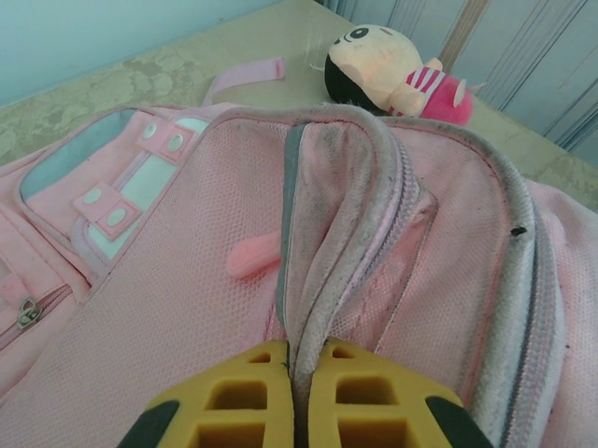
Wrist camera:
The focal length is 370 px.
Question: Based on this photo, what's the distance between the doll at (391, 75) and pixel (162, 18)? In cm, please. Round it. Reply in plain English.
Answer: Just about 34cm.

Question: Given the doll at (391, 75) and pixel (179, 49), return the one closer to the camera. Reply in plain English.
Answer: It looks like the doll at (391, 75) is nearer.

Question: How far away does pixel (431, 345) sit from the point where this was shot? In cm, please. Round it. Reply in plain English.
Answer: Close to 10cm.

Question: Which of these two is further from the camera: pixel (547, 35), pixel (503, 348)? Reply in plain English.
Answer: It's pixel (547, 35).

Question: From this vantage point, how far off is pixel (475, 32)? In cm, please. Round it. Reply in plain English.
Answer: Close to 54cm.

